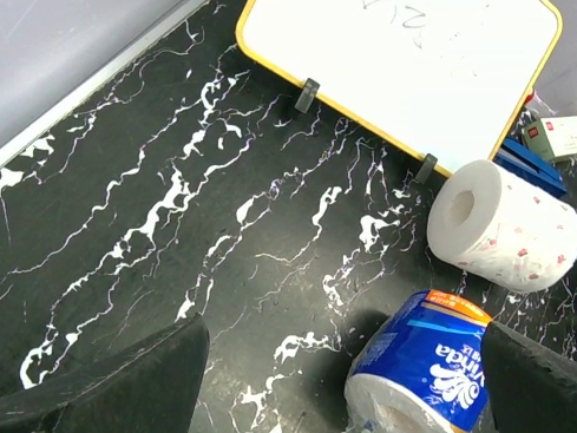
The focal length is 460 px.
Query: Can you estimate how wide the white roll at pixel x=498, y=228 actually is? Give it in cm.
Result: About 10.1 centimeters.
Query: Along the viewing direction, how far away is the white roll at pixel x=498, y=228? Give it in cm.
Result: About 42.2 centimeters.
Query: Estimate how far from the lens the whiteboard is. Give it in cm.
Result: About 46.4 centimeters.
Query: Compute the real length of the white roll at pixel x=498, y=228. Give it in cm.
Result: About 15.3 centimeters.
Query: The whiteboard at pixel x=432, y=65 is how far from the white roll at pixel x=498, y=228? Give it in cm.
Result: About 18.1 centimeters.
